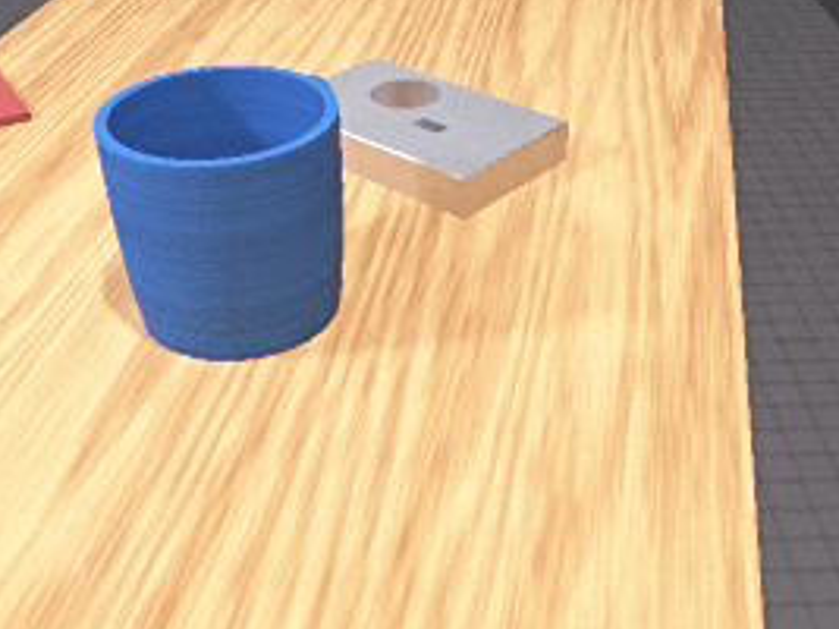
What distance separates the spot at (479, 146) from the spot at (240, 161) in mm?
139

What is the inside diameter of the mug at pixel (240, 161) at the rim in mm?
63

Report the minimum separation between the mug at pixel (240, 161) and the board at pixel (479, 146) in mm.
31

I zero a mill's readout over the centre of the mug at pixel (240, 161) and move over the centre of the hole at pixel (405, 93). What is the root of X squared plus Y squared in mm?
136

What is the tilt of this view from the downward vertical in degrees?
56

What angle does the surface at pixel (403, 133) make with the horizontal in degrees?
1

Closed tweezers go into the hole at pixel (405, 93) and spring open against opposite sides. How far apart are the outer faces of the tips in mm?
29

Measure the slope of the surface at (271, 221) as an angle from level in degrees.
89

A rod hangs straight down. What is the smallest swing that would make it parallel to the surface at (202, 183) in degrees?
1

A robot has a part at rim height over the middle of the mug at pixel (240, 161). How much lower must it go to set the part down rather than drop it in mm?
64

